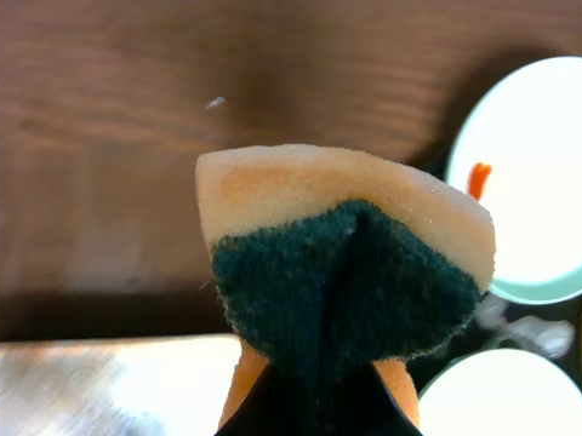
What's the depth to the surface at x=319, y=296?
[A] 45mm
[B] 69mm
[B] 69mm
what is distance of the surface at x=190, y=105 to the camera
[A] 283mm
[B] 137mm
[C] 584mm
[A] 283mm
I need the actual distance from the surface at x=578, y=191 to the surface at x=131, y=58, not the on-screen one.
[A] 194mm
[B] 361mm
[B] 361mm
What's the spatial distance between the surface at x=319, y=296 and the surface at x=531, y=182?
[A] 610mm
[B] 304mm
[C] 1220mm
[B] 304mm
Would the surface at x=23, y=409 be farther from the viewpoint than the surface at x=578, y=191?
[A] Yes
[B] No
[B] No
Depth of the surface at x=74, y=181 from the viewer?
[A] 160mm
[B] 272mm
[B] 272mm
depth of the surface at x=131, y=58
[A] 495mm
[B] 1567mm
[C] 881mm
[D] 278mm
[D] 278mm
Depth estimate for the surface at x=531, y=182, please.
[A] 304mm
[B] 182mm
[C] 110mm
[D] 66mm
[A] 304mm
